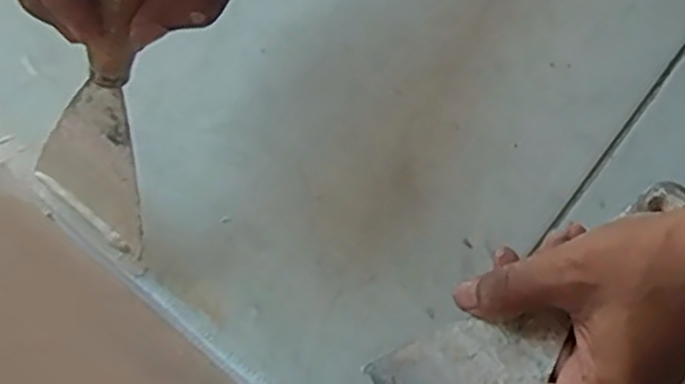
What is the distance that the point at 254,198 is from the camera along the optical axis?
39.8cm

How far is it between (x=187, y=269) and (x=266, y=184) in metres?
0.057

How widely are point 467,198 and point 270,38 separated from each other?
0.136m

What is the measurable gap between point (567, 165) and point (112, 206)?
0.227 m

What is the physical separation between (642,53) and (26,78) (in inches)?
13.14

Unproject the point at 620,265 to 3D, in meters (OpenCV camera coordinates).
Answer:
(0.117, 0.030, 0.304)

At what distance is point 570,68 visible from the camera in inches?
15.03

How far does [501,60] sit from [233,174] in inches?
6.09

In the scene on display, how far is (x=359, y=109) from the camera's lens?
1.296ft

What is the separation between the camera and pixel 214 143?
402 mm

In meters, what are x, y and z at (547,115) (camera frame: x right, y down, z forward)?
(0.110, -0.041, 0.383)

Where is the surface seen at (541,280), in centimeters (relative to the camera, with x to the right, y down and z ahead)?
(8.6, 3.8, 31.8)

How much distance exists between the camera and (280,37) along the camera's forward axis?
40.1cm

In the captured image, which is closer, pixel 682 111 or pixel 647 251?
pixel 647 251

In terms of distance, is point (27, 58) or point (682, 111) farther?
point (27, 58)

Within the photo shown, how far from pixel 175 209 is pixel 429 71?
151 millimetres

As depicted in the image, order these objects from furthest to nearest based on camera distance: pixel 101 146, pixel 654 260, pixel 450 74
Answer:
pixel 450 74 > pixel 101 146 > pixel 654 260

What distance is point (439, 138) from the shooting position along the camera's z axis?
0.389 meters

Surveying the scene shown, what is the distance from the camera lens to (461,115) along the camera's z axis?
389 mm

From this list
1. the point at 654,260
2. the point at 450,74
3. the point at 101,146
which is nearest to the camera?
the point at 654,260

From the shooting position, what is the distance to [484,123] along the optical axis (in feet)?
1.269

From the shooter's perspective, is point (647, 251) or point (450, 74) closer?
point (647, 251)

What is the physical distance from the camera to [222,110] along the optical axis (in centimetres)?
40.3
